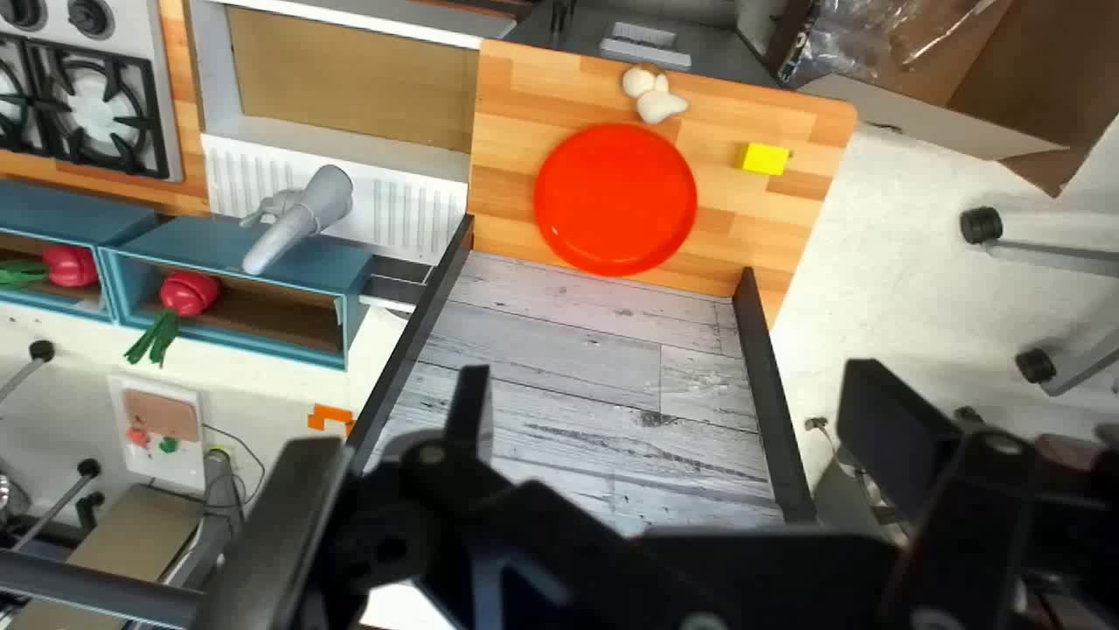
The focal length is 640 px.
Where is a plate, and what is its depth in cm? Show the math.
Position in the image: (615, 199)
Opposite edges: (532, 200), (697, 200)
Apparent size = 697 - 532 = 165 px
Physical size ≈ 18.6 cm
Distance from the camera = focal length * physical size / apparent size = 640 * 18.6 / 165 = 72.1 cm
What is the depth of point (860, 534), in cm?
9.8
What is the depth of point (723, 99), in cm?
66.4
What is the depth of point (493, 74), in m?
0.680
